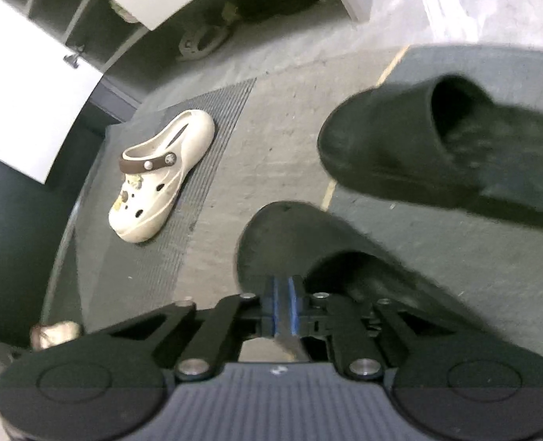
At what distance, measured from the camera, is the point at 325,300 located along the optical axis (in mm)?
94

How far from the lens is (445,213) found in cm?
21.8

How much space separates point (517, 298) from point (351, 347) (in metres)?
0.193

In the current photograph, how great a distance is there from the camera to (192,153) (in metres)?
0.443

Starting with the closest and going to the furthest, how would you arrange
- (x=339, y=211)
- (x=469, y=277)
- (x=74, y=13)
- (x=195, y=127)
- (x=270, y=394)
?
1. (x=270, y=394)
2. (x=469, y=277)
3. (x=339, y=211)
4. (x=195, y=127)
5. (x=74, y=13)

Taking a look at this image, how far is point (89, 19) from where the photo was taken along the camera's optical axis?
1.909ft

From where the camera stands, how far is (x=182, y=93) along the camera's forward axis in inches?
25.72

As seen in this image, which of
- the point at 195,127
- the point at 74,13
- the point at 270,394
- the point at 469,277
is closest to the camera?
the point at 270,394

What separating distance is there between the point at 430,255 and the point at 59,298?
913 mm

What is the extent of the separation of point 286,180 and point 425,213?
164mm

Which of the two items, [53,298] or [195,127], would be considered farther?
[53,298]

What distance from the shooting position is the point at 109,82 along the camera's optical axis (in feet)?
2.483

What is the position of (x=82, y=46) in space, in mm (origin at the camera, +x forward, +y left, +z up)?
(639, 588, 529)

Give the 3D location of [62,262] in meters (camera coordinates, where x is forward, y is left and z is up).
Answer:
(0.758, 0.671, -0.139)

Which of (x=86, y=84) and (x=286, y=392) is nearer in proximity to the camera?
(x=286, y=392)

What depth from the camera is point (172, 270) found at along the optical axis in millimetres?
397

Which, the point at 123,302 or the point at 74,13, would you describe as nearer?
the point at 123,302

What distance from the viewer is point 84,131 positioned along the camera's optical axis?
0.877 meters

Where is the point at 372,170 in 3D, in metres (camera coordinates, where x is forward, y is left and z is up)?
(0.242, -0.088, 0.044)

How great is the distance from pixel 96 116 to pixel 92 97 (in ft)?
0.561

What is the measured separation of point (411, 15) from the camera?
1.081 feet

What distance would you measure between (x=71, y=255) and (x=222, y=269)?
2.167ft

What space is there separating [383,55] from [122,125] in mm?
860
